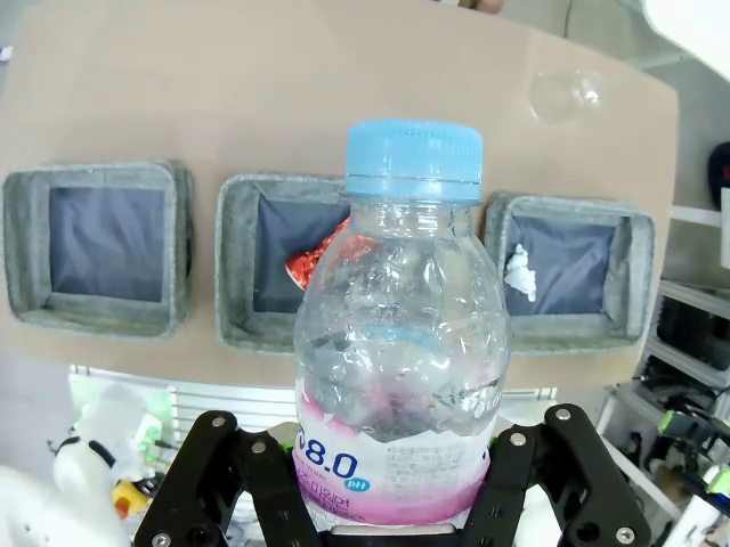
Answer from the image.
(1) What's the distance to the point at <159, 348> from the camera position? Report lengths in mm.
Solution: about 566 mm
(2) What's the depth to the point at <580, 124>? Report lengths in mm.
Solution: about 577 mm
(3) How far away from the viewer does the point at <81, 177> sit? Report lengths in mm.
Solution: about 478 mm
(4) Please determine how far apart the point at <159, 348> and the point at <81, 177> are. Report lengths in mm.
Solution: about 281 mm
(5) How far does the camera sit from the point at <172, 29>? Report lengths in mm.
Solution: about 460 mm
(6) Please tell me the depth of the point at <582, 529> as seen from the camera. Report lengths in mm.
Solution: about 71 mm
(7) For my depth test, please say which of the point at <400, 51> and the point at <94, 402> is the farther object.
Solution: the point at <94, 402>
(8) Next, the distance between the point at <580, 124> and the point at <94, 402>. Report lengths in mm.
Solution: about 1016 mm
